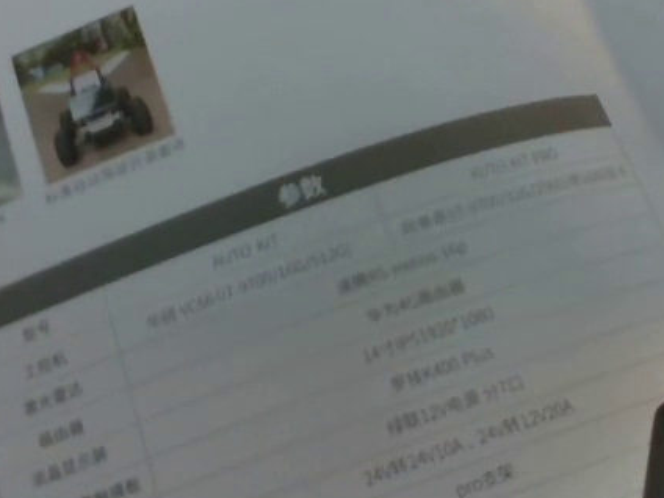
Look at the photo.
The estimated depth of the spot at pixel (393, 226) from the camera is 20.2 cm.
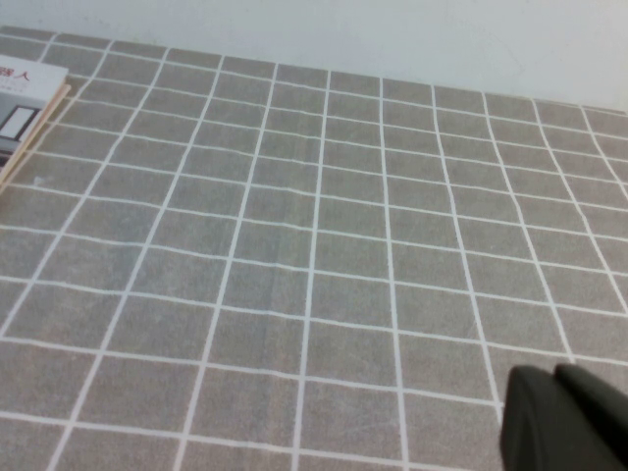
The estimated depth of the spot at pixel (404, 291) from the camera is 35.0 cm.
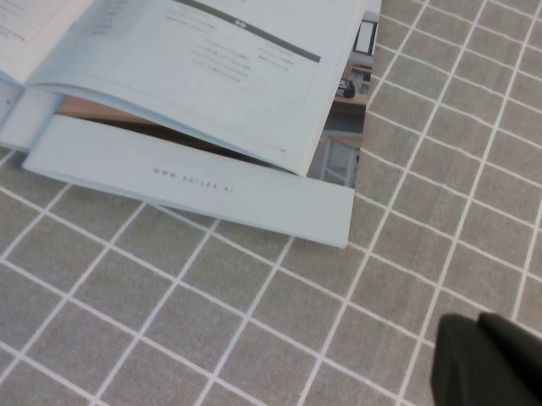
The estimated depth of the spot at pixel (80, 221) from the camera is 32.7 cm.
